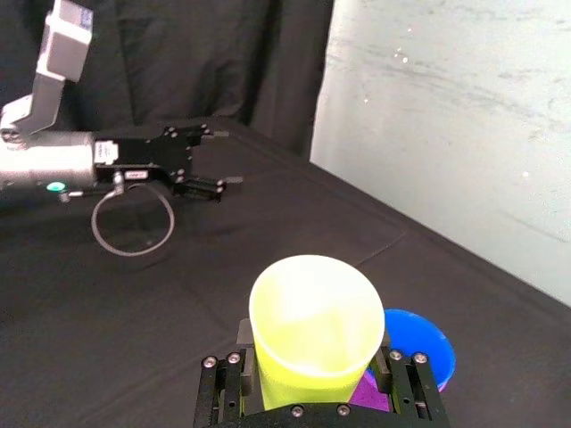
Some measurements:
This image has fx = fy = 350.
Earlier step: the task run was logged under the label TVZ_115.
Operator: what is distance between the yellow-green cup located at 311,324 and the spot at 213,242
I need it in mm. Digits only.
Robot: 300
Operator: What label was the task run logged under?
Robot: TVZ_115
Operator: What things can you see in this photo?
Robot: A yellow cup in a gripper, a blue cup, something purple, another robot arm, cloth and a wall.
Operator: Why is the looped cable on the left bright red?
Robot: It's grey, not red.
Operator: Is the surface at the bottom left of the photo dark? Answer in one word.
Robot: Yes
